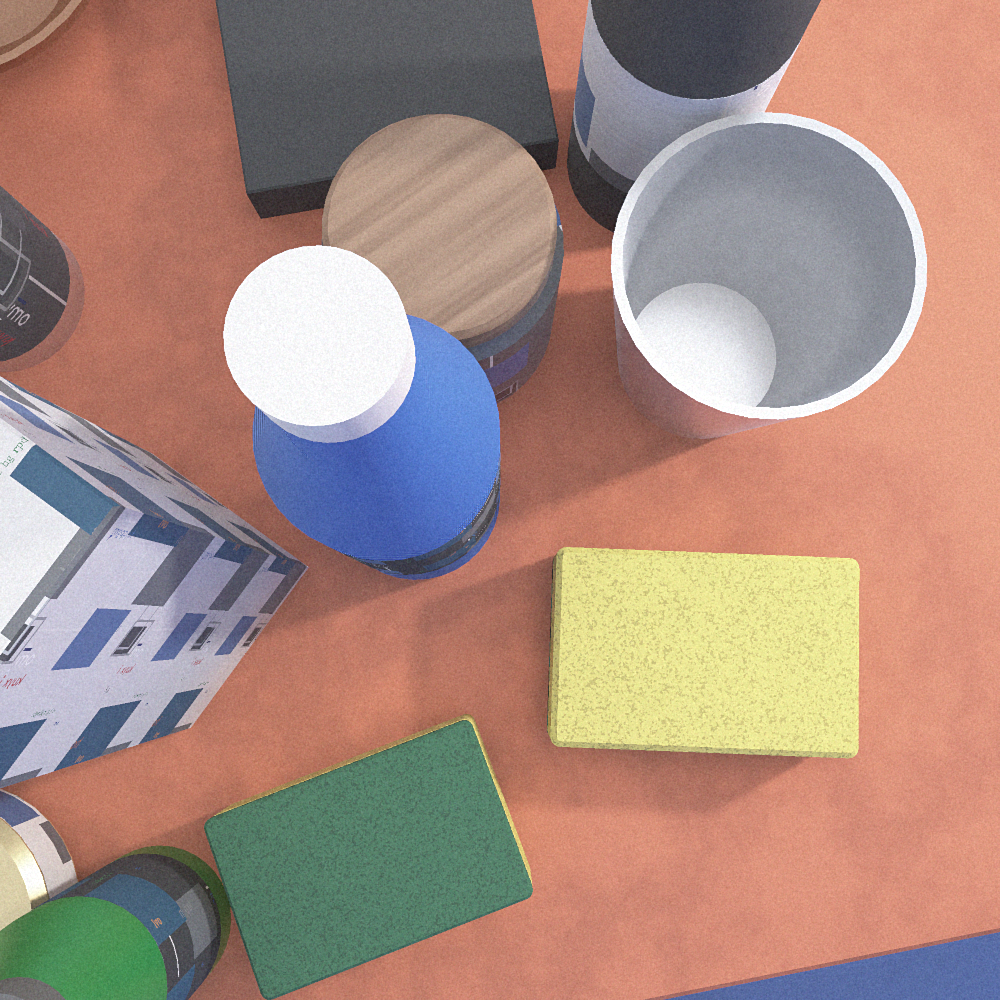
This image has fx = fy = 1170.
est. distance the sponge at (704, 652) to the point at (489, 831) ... 90mm
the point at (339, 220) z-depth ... 325mm
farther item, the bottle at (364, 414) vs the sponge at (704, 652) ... the sponge
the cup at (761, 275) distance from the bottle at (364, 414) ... 249mm
